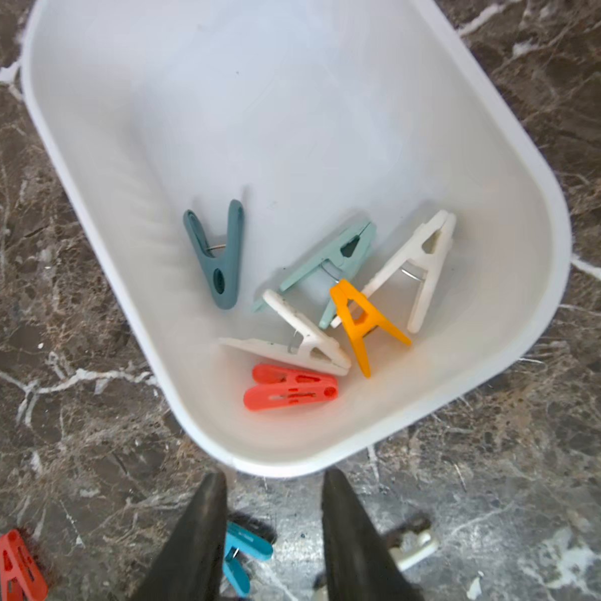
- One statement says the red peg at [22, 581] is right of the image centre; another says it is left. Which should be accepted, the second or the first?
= the second
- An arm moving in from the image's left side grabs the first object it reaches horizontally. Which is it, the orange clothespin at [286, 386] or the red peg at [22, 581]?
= the red peg
